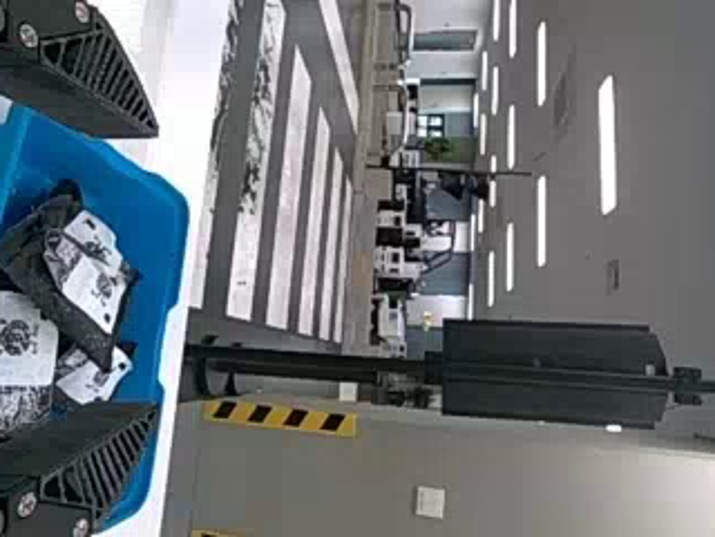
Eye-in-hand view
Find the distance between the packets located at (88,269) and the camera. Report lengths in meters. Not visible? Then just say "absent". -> approx. 0.40 metres
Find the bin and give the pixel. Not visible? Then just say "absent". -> (148,202)
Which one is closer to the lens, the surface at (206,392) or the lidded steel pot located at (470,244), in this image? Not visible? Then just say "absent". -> absent
